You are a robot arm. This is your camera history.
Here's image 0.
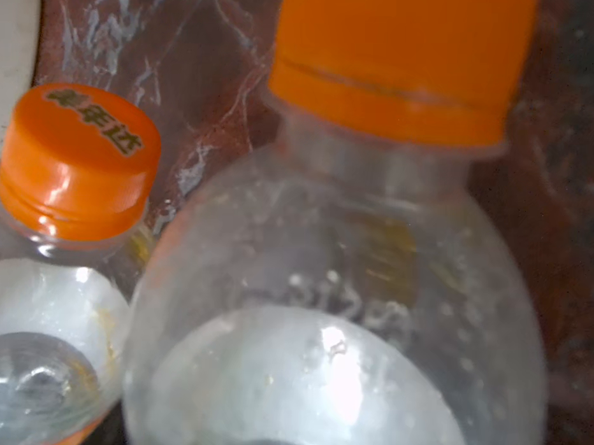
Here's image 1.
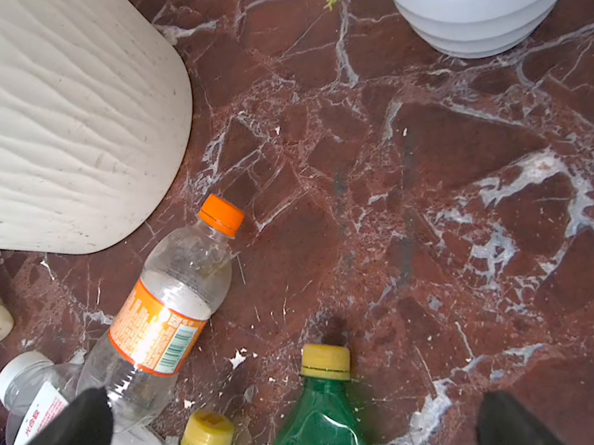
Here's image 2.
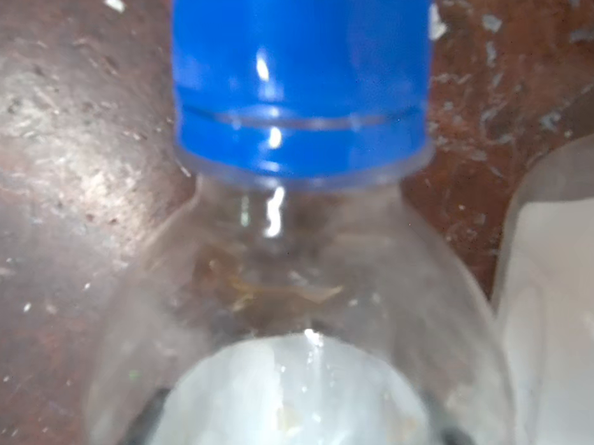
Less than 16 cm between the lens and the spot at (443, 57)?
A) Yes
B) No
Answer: A)
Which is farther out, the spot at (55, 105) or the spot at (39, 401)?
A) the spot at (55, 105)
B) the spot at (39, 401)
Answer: B)
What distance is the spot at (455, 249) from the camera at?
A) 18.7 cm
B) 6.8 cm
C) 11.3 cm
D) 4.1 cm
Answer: C)
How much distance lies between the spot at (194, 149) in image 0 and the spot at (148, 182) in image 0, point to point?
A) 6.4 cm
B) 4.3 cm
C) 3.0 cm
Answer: C)
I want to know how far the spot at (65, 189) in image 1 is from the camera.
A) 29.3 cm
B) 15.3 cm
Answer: A)
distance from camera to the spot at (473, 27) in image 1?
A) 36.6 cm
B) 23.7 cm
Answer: B)
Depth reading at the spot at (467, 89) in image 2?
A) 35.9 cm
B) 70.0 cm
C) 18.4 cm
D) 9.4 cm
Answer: D)
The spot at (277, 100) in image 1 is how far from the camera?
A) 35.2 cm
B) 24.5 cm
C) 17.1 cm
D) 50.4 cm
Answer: A)
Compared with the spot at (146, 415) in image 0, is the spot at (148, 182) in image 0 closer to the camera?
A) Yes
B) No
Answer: B)
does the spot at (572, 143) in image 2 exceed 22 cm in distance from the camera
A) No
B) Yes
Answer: A)
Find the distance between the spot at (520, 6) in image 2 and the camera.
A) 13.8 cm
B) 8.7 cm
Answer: B)
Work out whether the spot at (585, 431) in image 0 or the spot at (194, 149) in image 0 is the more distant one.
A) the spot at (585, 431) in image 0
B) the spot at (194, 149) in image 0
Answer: B)
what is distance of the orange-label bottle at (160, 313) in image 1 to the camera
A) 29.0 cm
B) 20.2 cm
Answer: A)
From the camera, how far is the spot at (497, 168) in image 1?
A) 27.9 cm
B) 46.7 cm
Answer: A)
